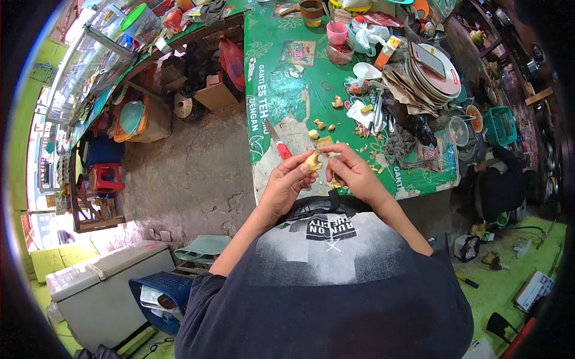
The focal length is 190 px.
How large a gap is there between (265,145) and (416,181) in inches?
19.20

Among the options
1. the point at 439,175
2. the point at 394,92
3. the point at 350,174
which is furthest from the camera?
the point at 439,175

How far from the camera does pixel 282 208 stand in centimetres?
37.5

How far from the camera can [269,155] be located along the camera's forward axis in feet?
1.767

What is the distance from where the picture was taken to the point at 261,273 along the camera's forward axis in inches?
8.17

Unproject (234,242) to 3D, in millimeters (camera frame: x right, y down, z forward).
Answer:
(-122, 145, 366)

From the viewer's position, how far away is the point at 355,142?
1.693 ft

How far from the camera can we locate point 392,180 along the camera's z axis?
1.639ft

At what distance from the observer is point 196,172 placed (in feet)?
4.729

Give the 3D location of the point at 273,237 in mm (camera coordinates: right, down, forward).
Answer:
(-26, 89, 252)

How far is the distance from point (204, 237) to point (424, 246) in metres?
1.565

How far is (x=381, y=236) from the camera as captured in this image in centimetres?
22.3

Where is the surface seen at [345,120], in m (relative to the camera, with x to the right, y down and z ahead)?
(0.161, -0.165, 0.518)

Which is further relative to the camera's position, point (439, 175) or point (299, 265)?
point (439, 175)

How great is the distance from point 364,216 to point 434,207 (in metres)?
1.385

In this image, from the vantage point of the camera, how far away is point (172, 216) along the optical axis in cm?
145.2

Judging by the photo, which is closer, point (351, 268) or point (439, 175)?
point (351, 268)

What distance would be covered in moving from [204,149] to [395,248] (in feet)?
5.084

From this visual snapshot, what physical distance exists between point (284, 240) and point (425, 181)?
0.505m

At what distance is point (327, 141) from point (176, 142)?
1.510 meters

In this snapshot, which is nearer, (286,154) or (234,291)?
(234,291)

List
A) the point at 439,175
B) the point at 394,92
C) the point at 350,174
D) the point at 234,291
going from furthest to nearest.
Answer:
the point at 439,175
the point at 394,92
the point at 350,174
the point at 234,291

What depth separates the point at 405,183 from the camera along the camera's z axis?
1.611 ft
